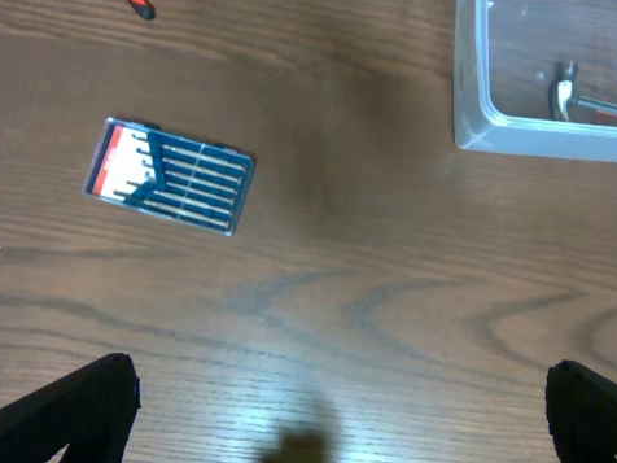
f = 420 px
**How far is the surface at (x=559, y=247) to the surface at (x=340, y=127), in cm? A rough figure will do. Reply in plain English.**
The direct distance between the surface at (x=559, y=247) and the surface at (x=340, y=127) works out to 23 centimetres.

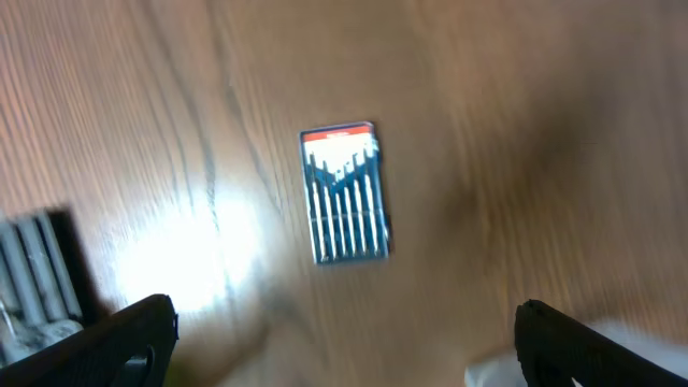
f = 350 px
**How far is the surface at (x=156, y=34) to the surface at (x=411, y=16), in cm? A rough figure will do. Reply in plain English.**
The direct distance between the surface at (x=156, y=34) and the surface at (x=411, y=16) works out to 25 centimetres.

